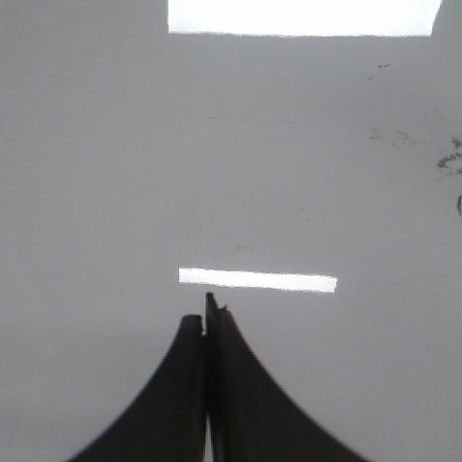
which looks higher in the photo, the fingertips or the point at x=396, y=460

The fingertips.

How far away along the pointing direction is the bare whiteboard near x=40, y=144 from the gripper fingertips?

261 millimeters.

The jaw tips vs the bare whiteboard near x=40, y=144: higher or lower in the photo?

Lower.

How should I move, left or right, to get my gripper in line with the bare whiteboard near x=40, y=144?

Left.

